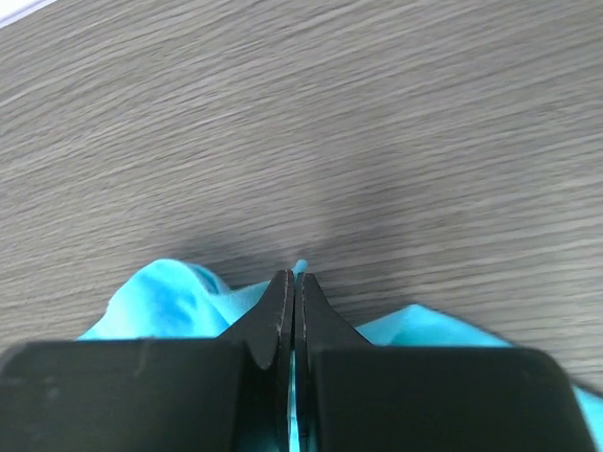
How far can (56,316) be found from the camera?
0.21 m

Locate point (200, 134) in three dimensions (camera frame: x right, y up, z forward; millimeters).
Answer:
(-44, 40, 181)

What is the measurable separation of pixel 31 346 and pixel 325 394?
26 mm

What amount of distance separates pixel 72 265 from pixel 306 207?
12.7cm

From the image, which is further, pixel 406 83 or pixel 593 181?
pixel 406 83

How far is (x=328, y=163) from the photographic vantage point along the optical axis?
0.531 ft

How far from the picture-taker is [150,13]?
191 millimetres

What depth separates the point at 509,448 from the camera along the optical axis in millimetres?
30

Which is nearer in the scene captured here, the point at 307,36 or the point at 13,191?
the point at 307,36

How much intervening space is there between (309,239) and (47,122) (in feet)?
0.51

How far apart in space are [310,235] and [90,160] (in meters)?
0.12

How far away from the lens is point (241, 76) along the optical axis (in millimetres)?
175

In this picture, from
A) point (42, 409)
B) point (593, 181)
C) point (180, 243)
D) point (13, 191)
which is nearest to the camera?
point (42, 409)

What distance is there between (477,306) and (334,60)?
0.11m

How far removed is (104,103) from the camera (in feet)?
0.66

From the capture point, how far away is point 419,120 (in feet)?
0.49

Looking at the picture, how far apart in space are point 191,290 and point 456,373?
0.14 m

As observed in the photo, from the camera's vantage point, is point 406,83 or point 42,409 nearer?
point 42,409

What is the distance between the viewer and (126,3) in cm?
19.5

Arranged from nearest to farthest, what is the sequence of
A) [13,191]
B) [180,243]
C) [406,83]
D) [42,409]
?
[42,409] → [406,83] → [180,243] → [13,191]

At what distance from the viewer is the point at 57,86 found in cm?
21.0

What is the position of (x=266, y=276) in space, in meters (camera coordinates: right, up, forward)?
(-0.015, -0.021, 0.171)

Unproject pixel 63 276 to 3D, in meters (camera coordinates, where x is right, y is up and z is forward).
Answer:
(-0.122, -0.026, 0.208)
